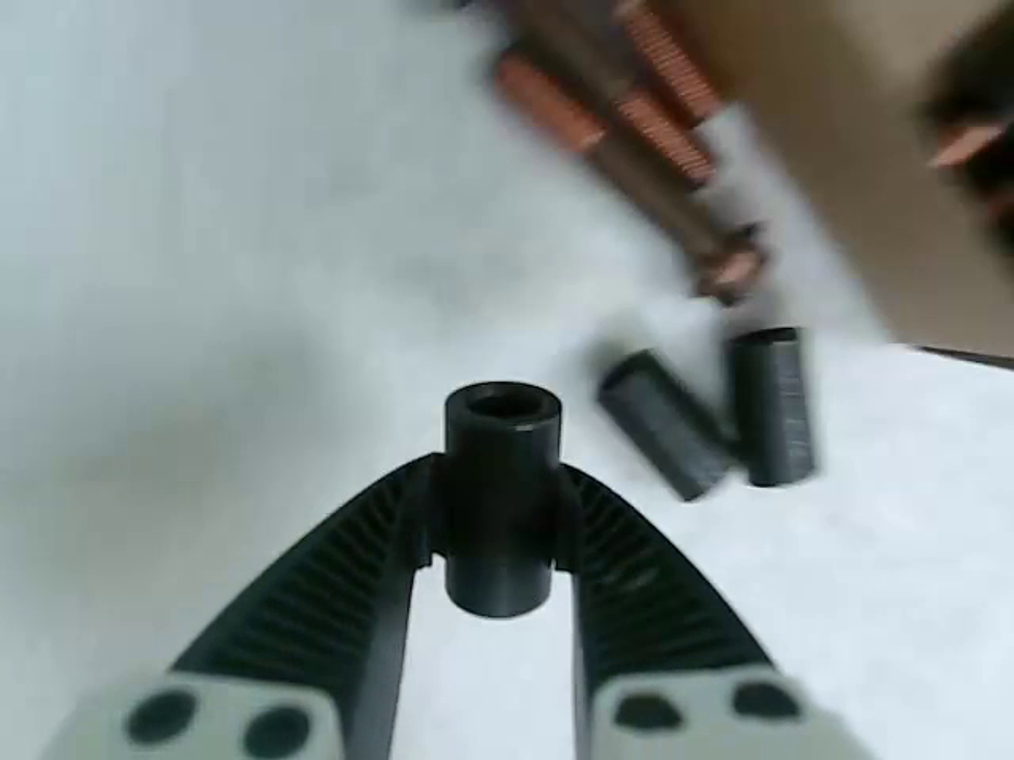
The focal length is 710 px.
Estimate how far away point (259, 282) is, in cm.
16.6
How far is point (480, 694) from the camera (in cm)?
18.5
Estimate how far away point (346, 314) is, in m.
0.168
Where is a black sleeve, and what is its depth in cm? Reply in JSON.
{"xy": [503, 436], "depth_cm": 11.4}
